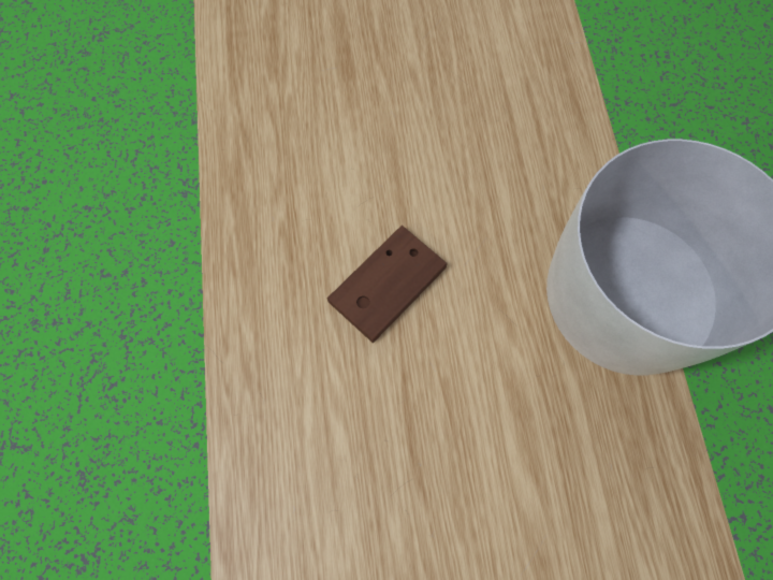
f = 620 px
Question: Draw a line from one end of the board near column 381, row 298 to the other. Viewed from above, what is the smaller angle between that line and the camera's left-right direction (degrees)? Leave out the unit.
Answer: 47

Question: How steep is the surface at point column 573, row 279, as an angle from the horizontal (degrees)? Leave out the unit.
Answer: 89

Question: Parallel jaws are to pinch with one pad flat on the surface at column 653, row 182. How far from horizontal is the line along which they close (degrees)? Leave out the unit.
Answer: 3

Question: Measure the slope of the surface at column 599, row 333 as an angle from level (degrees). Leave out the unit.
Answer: 87

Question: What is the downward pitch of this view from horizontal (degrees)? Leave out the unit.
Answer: 70

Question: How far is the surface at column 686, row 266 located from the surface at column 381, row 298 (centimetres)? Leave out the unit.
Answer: 20

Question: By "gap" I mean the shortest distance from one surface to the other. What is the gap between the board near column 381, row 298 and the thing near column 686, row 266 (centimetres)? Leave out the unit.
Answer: 7

